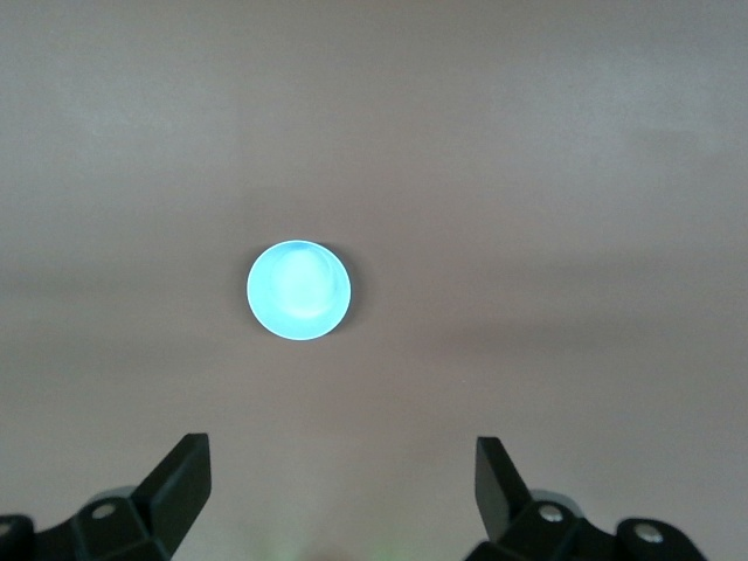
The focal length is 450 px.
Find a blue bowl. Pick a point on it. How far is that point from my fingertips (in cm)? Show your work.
Where the fingertips would meet: pixel (347, 447), depth ≈ 16.4 cm
Blue bowl: pixel (297, 283), depth ≈ 56.4 cm
Forward = object depth − fingertip depth = 56.4 − 16.4 = 40.0 cm
Right of the fingertips ≈ -8.8 cm
Down from the fingertips ≈ -5.8 cm
Total distance = √(forward² + right² + down²) = √(40.0² + (-8.8)² + (-5.8)²) = 41.4 cm
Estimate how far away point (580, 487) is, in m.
0.655
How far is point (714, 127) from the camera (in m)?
0.541
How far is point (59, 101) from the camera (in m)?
0.508
